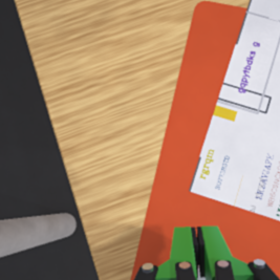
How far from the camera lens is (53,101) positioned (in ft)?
0.869

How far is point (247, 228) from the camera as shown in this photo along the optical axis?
20.7cm

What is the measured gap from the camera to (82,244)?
1.026m

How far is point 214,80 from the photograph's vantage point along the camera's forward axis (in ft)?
0.790

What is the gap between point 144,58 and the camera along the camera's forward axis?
0.258m

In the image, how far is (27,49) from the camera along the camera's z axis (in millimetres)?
1254
